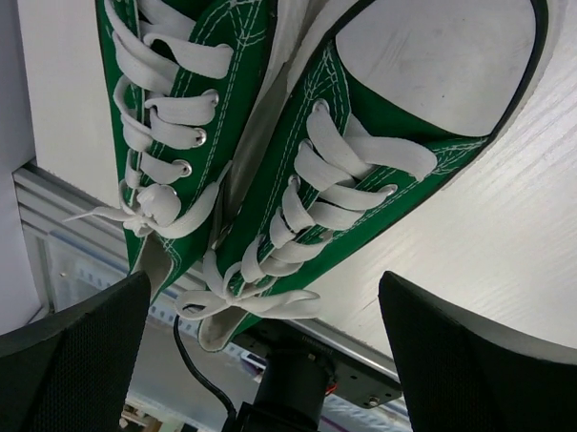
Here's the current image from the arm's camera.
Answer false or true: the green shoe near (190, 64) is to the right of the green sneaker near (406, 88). false
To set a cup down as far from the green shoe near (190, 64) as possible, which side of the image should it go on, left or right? right
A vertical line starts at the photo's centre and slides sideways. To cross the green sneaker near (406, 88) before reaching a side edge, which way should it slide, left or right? right
